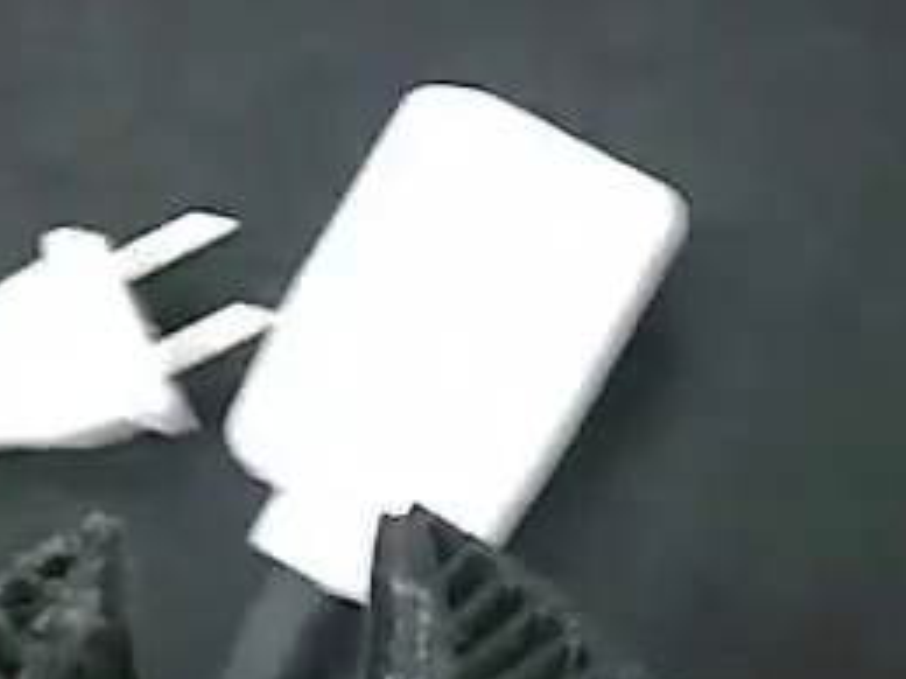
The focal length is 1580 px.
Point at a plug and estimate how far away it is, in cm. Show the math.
Location: (57, 362)
Edges: (26, 268), (63, 446)
Size in pixels = sqrt((63 - 26)^2 + (446 - 268)^2) = 182 px
Real size: about 2.2 cm
Distance from the camera = focal length * real size / size in pixels = 1580 * 2.2 / 182 = 19.1 cm
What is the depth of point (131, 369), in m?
0.189
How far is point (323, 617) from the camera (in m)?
0.189
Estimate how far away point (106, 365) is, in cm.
18.8
